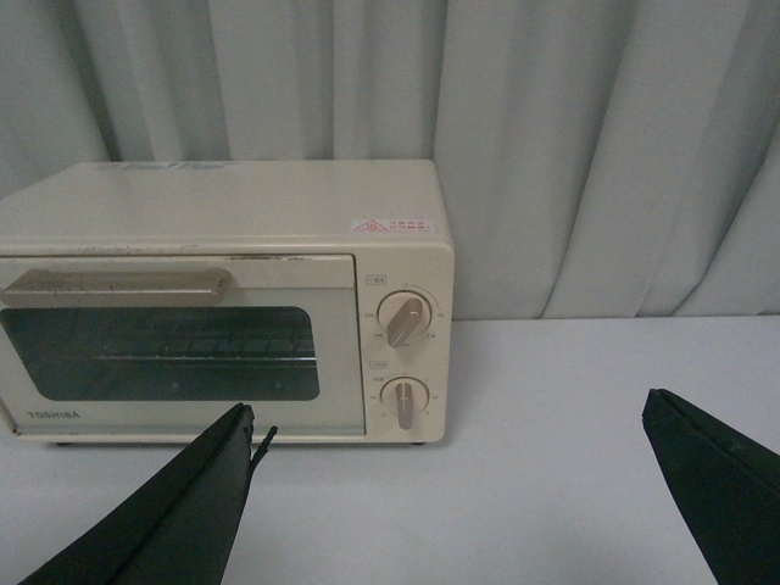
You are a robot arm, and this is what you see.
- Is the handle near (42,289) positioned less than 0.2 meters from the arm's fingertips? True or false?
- False
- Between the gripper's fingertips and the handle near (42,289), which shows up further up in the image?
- The handle near (42,289)
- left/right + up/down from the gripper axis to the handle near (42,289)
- Left 0.218 meters, then down 0.070 meters
